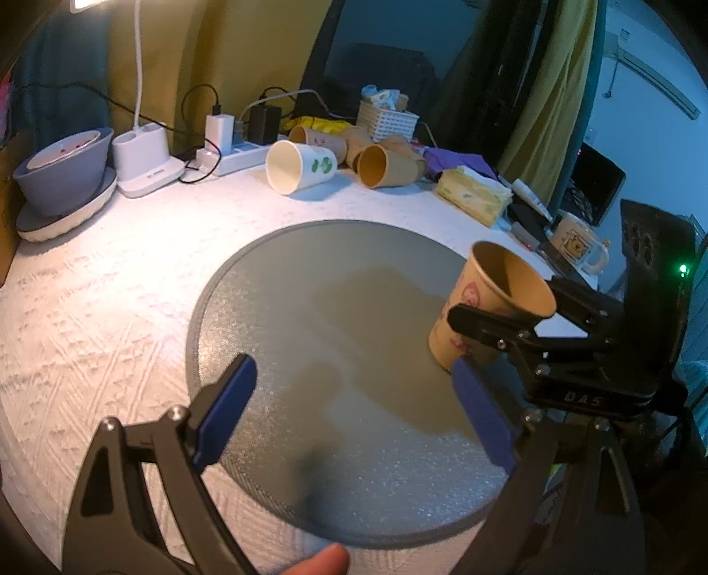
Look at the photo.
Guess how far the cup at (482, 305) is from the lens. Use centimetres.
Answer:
The depth is 14.5 cm.
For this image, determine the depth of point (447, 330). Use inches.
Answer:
About 7.1 in from the camera.
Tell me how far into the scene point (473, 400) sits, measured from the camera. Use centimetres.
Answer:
9.1 cm from the camera.
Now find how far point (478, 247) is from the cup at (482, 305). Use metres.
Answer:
Approximately 0.047 m.
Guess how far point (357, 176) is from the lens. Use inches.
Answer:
The depth is 16.9 in.
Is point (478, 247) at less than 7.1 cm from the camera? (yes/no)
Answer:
no
